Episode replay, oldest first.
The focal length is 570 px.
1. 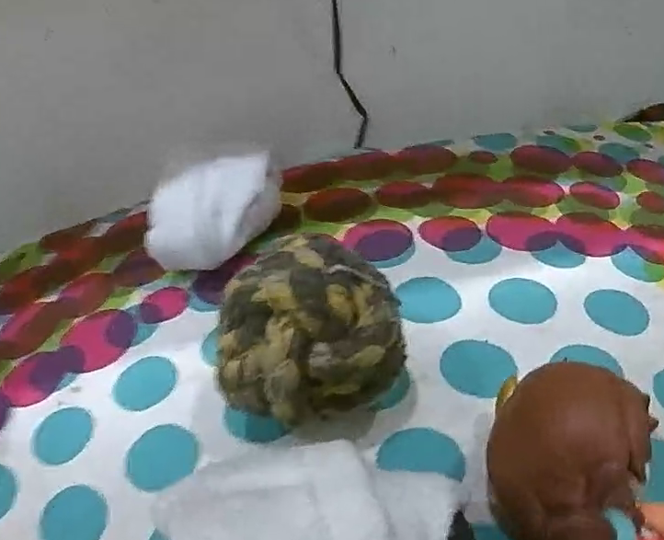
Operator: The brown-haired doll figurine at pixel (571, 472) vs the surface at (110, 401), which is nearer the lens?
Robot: The brown-haired doll figurine at pixel (571, 472).
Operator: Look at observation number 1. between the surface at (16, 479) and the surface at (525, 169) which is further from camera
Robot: The surface at (525, 169).
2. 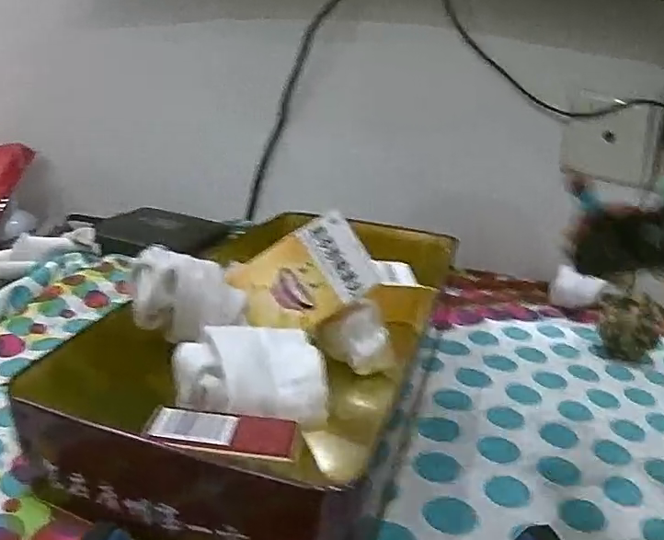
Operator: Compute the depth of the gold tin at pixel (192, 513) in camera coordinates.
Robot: 18.1 cm.
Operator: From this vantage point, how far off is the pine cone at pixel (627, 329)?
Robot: 37.8 cm.
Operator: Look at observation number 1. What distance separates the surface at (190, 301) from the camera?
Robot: 21.8 cm.
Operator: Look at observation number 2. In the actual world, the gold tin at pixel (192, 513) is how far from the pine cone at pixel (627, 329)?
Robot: 33.6 cm.
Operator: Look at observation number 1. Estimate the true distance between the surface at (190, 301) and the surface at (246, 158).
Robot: 6.1 cm.
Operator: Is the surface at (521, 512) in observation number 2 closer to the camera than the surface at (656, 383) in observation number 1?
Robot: No.
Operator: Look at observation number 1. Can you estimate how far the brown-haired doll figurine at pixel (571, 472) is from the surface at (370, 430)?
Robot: 7.0 cm.
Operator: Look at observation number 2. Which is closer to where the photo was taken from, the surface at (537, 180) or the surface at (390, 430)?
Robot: The surface at (390, 430).
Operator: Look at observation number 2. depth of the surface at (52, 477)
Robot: 20.2 cm.
